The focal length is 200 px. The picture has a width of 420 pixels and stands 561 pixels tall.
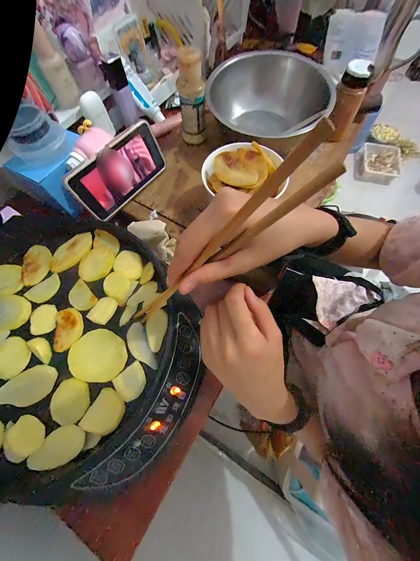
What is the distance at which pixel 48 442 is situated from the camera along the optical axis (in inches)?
8.66

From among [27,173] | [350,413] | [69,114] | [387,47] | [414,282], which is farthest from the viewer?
[387,47]

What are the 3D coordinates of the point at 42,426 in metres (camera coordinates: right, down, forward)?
(-0.193, 0.168, 0.226)

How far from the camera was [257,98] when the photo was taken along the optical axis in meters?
0.41

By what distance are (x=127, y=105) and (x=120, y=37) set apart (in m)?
0.17

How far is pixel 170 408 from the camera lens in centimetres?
22.9

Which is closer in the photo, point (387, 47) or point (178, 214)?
point (178, 214)

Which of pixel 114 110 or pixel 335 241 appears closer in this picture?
pixel 335 241

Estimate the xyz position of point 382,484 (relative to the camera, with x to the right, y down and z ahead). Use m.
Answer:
(0.135, 0.160, 0.154)

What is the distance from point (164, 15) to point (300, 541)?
145.3 centimetres

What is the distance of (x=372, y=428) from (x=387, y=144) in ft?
6.83

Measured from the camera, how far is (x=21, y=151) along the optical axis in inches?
12.09

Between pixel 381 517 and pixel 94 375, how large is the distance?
0.954 ft

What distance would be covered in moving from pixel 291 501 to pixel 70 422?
34.31 inches

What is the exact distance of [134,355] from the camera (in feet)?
0.83

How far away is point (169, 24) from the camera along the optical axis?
490mm

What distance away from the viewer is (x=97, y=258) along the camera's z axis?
0.30 metres

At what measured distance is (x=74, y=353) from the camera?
0.25m

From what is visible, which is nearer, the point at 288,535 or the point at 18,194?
the point at 18,194

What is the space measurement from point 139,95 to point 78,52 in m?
0.12

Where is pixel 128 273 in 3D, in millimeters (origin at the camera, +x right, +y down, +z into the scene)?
(-122, -11, 293)

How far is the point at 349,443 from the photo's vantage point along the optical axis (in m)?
0.18

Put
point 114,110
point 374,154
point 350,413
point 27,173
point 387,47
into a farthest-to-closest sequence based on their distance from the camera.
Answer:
point 374,154 > point 387,47 > point 114,110 > point 27,173 > point 350,413
